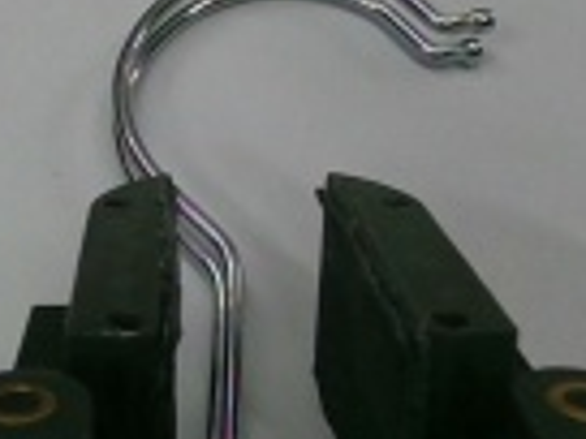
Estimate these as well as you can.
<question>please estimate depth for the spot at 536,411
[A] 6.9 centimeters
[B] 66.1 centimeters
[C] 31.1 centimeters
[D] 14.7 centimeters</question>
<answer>[A] 6.9 centimeters</answer>
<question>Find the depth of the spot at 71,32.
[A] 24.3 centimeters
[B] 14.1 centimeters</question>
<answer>[B] 14.1 centimeters</answer>
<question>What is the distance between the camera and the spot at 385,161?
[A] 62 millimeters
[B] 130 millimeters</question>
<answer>[B] 130 millimeters</answer>
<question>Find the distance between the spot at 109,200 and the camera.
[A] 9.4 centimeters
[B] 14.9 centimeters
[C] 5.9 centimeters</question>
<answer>[A] 9.4 centimeters</answer>
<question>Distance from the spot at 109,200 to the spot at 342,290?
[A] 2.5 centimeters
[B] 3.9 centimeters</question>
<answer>[A] 2.5 centimeters</answer>
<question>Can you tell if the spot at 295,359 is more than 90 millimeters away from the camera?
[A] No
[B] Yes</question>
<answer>[B] Yes</answer>
